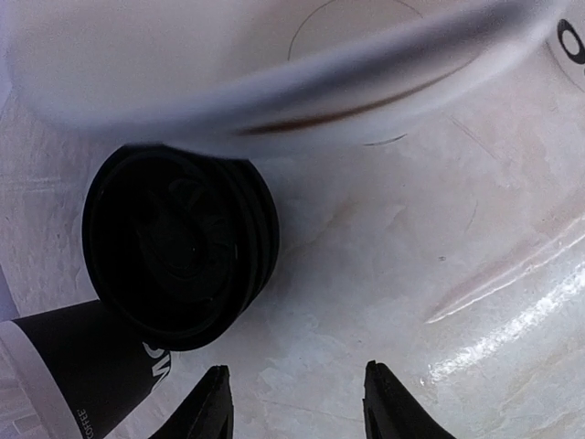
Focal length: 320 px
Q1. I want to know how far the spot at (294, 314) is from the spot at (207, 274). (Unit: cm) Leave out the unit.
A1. 5.0

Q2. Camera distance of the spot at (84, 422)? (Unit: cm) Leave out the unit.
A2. 10.5

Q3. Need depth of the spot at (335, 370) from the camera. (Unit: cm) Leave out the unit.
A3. 15.6

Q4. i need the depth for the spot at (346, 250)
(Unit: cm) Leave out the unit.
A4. 14.7

